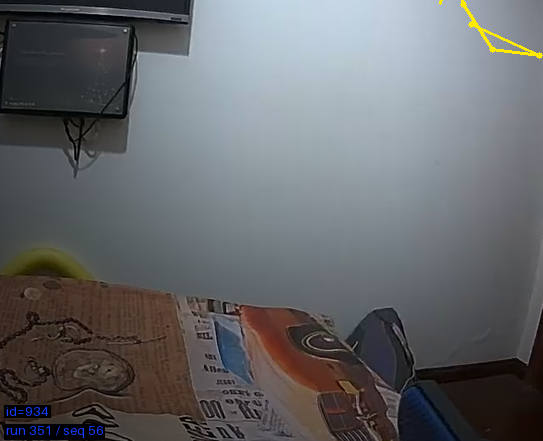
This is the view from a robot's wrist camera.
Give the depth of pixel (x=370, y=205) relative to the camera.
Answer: 186 centimeters
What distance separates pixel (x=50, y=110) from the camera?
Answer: 139 centimeters
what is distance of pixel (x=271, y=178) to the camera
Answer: 172 centimeters
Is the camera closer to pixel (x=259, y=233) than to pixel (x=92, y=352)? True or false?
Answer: false
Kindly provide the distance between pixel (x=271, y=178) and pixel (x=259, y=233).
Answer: 19 centimeters
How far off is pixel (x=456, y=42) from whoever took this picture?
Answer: 190 centimeters
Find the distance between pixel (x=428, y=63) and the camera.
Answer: 186 centimeters
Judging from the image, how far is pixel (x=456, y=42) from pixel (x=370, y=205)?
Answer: 77 centimeters
